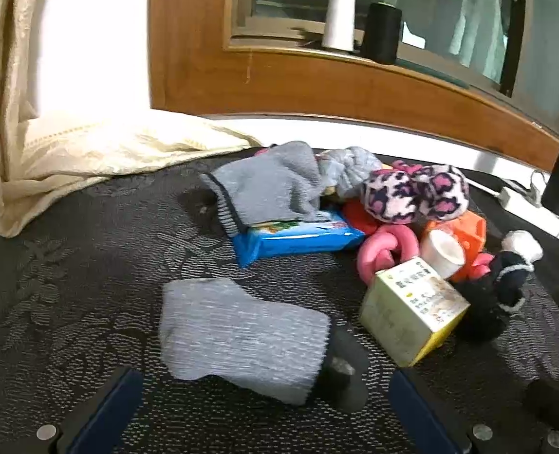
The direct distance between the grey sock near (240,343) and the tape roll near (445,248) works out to 6.9 in.
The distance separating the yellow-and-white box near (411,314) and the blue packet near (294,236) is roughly 4.3 in.
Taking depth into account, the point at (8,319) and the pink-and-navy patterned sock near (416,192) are 13.3 in apart.
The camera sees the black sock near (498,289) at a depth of 6.7 in.
